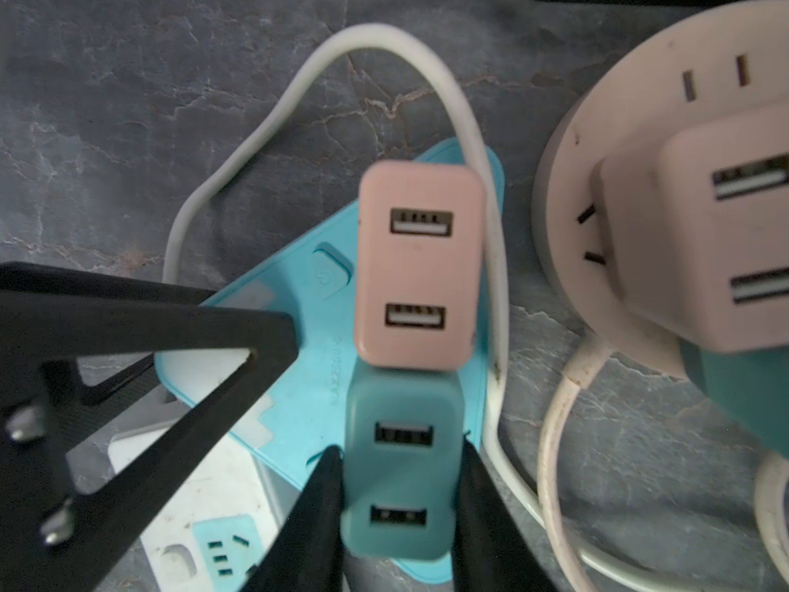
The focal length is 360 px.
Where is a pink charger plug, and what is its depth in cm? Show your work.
Position in the image: (418, 271)
Edges: (357, 263), (481, 268)
Apparent size = √((481 - 357)² + (268 - 263)²) = 124 px
Physical size ≈ 2.7 cm
Depth = focal length × physical size / apparent size = 360 × 2.7 / 124 = 7.8 cm
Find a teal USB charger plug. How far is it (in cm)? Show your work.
Position in the image: (399, 434)
Edges: (396, 558), (408, 370)
Apparent size = √((408 - 396)² + (558 - 370)²) = 188 px
Physical size ≈ 4.0 cm
Depth = focal length × physical size / apparent size = 360 × 4.0 / 188 = 7.7 cm
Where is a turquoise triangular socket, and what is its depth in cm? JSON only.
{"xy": [299, 389], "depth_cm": 12.5}
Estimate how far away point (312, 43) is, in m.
0.15
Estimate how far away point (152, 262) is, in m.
0.18
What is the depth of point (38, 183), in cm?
19.1
